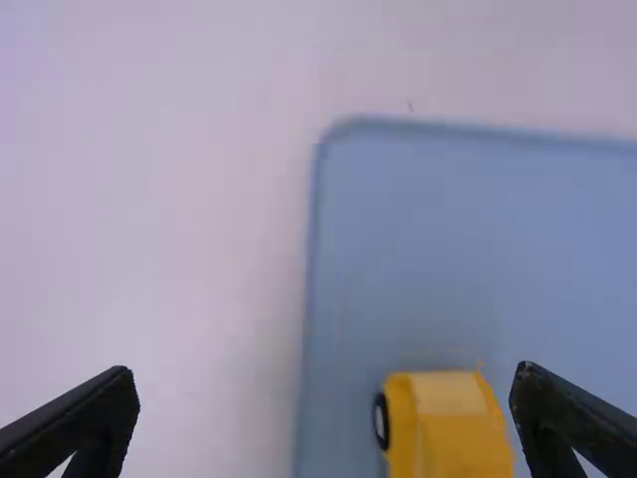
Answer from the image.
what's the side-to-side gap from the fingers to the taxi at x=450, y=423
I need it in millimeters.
right: 55 mm
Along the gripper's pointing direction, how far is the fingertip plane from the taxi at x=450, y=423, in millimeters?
approximately 47 mm
